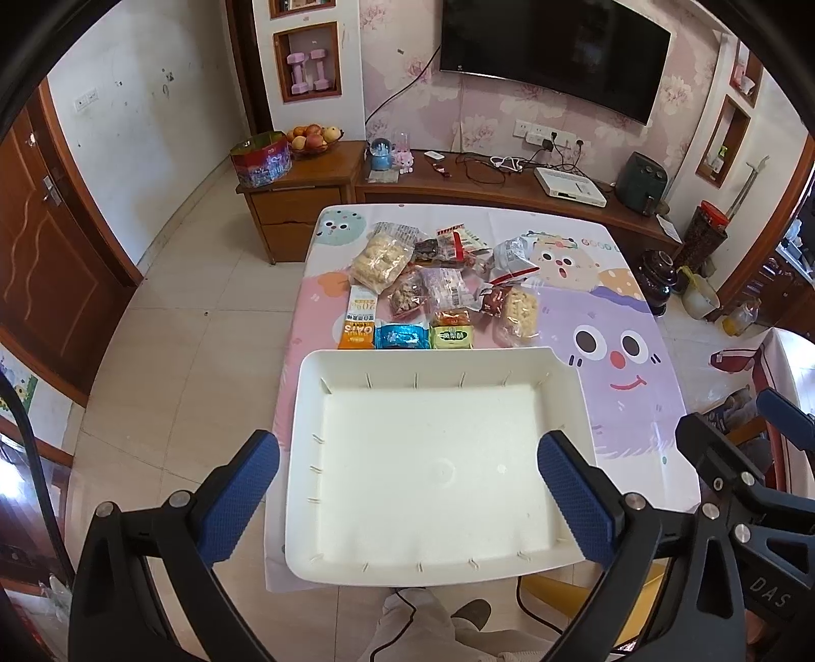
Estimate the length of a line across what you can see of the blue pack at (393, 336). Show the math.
True size ~ 7.4 cm
Endpoints: (374, 336), (428, 336)
Size in the image = 428 - 374 = 54 px
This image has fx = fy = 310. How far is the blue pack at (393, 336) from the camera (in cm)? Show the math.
Distance = focal length * true size / size in the image = 310 * 7.4 / 54 = 42.5 cm
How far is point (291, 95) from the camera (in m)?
1.021
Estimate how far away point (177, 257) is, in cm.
151.8
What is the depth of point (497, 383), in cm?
39.8
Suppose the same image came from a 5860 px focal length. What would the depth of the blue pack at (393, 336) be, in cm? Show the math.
Distance = focal length * true size / size in the image = 5860 * 7.4 / 54 = 803.0 cm
